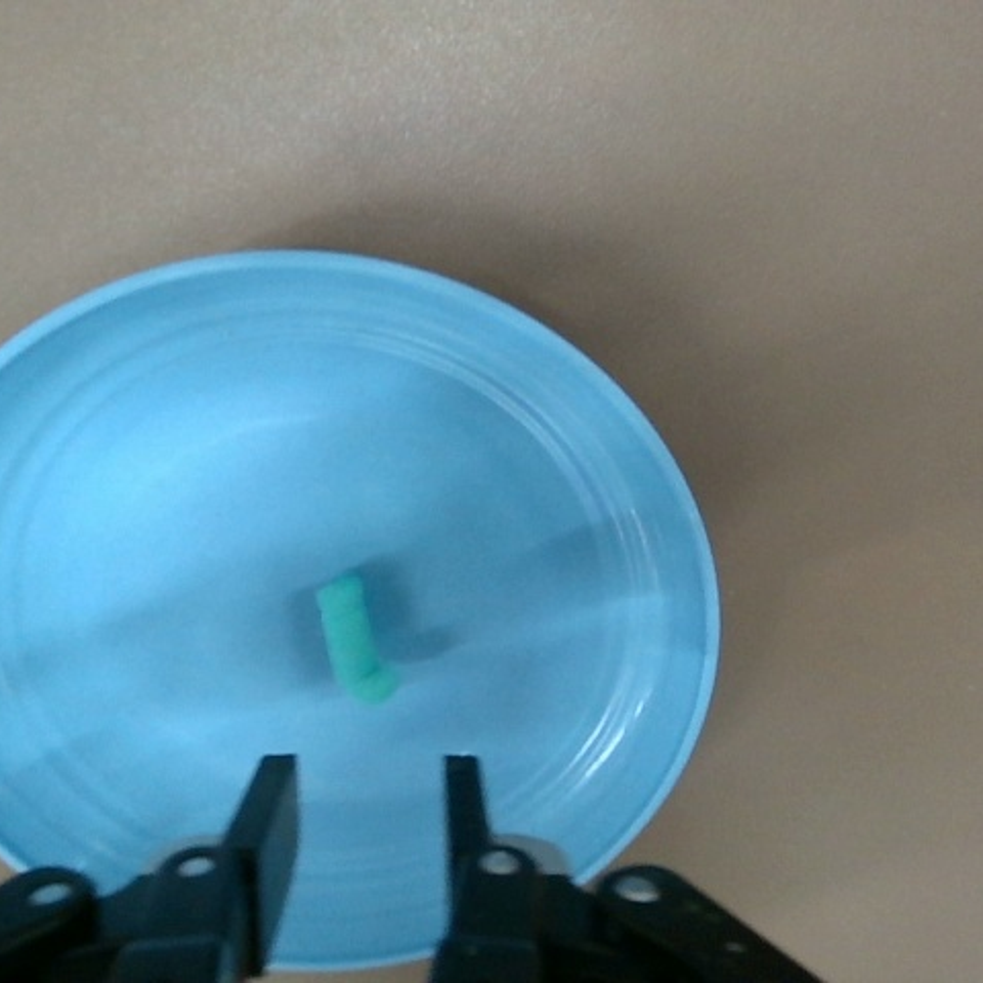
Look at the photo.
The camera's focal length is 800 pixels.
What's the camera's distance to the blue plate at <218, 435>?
approximately 7.4 inches
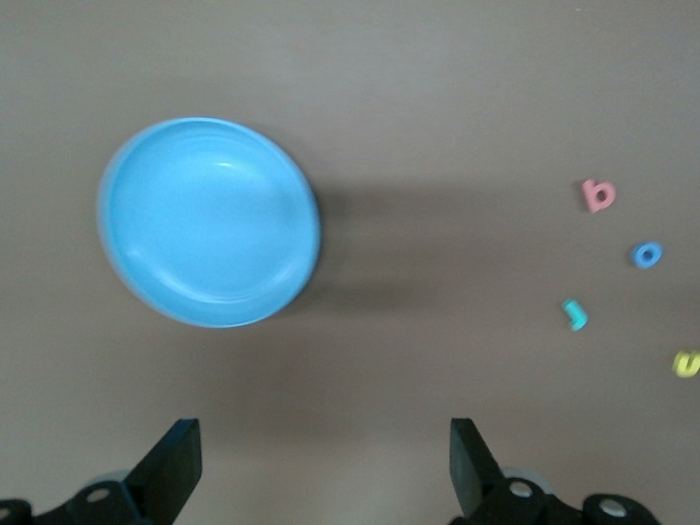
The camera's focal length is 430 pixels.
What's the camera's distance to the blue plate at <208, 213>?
approximately 15.9 inches
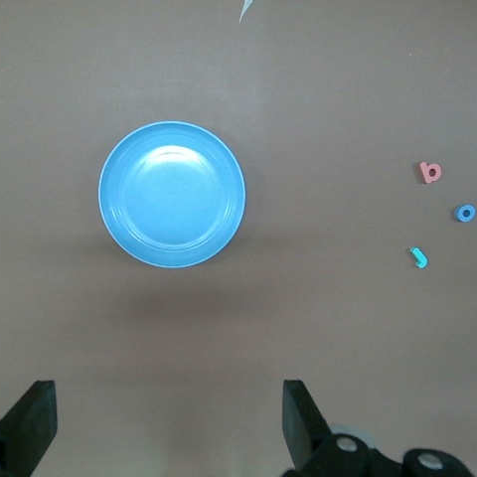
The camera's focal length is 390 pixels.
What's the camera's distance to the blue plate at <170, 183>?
approximately 21.0 inches
